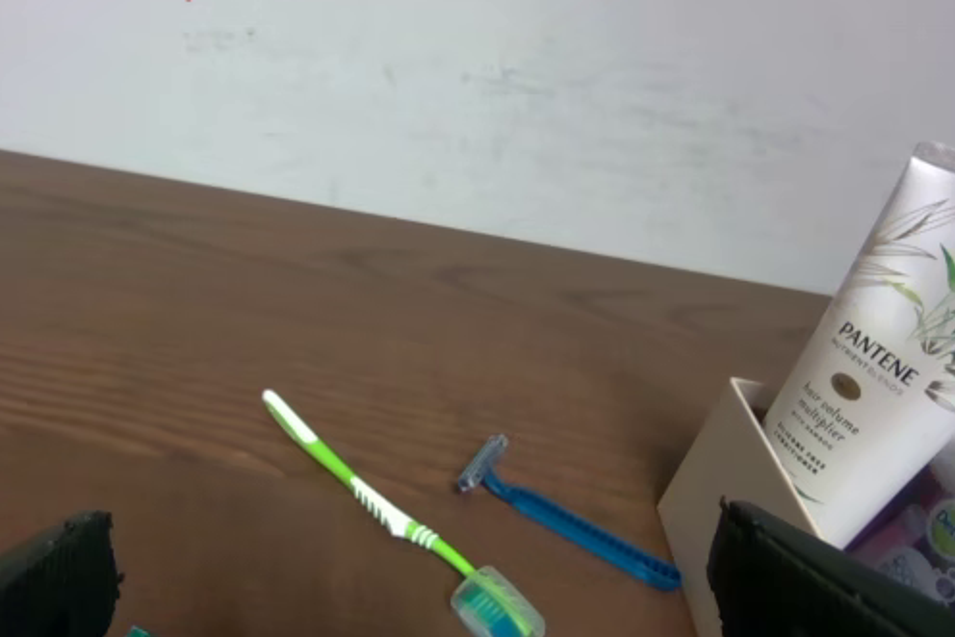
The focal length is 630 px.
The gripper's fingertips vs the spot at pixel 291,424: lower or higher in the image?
Lower.

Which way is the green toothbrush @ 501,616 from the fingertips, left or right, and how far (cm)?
4.2 centimeters to the right.

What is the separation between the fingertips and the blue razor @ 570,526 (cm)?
25.0 centimeters.

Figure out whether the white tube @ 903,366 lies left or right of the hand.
Right.

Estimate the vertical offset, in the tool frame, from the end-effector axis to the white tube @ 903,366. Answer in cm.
4.4 centimeters down.

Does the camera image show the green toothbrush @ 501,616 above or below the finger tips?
Below.

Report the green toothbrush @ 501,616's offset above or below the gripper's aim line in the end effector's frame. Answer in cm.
15.3 centimeters down.

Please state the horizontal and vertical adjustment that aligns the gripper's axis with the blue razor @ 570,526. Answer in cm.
8.6 centimeters to the right, 16.3 centimeters down.

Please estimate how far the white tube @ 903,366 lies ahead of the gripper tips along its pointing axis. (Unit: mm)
126 millimeters.

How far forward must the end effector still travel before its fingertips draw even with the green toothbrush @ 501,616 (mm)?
107 millimeters.

